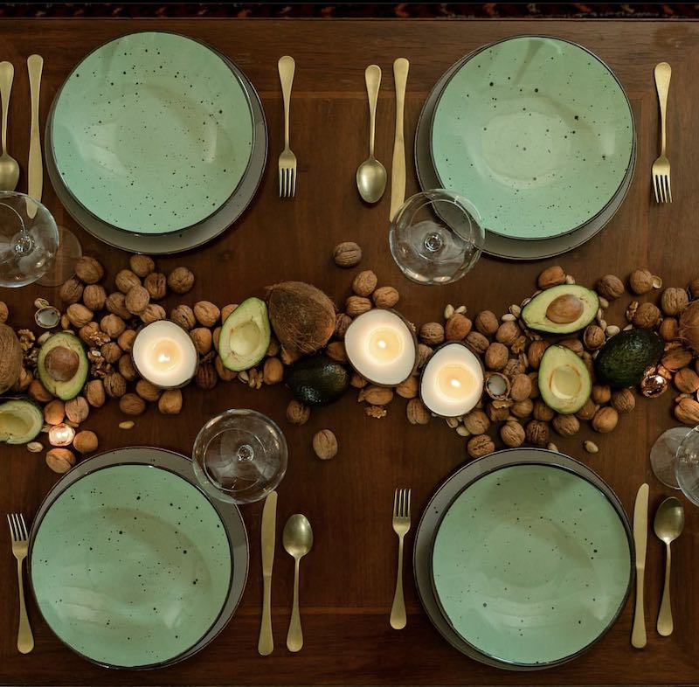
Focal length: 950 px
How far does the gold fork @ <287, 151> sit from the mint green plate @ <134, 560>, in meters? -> approximately 0.60 m
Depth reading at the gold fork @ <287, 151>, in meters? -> approximately 1.31 m
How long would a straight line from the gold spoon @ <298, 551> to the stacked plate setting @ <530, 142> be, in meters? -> approximately 0.64 m
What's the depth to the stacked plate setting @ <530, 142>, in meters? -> approximately 1.29 m
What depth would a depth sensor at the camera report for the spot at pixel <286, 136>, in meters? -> approximately 1.31 m
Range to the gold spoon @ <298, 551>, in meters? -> approximately 1.31 m
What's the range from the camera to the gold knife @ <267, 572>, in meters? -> approximately 1.31 m
